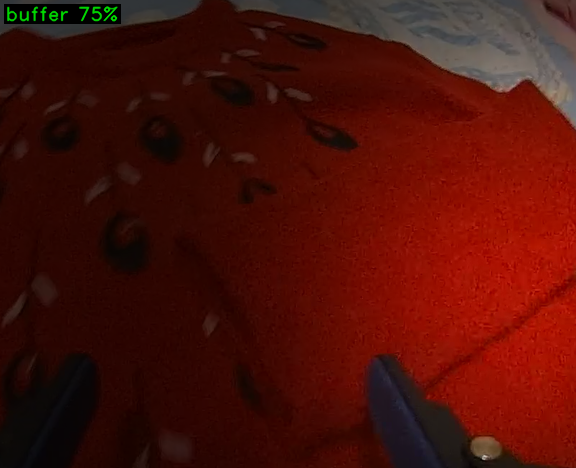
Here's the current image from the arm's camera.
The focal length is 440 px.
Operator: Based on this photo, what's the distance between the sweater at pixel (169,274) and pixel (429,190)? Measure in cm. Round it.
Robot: 14
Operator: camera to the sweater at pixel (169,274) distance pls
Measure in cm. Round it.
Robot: 17
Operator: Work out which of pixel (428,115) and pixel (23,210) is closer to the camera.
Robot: pixel (23,210)
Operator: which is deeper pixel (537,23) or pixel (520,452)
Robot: pixel (537,23)
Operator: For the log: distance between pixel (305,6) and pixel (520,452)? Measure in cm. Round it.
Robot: 35
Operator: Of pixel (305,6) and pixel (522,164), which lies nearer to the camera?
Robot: pixel (522,164)
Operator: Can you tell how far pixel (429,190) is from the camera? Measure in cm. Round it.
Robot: 22
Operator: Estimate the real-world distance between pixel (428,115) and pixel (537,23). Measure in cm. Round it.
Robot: 43
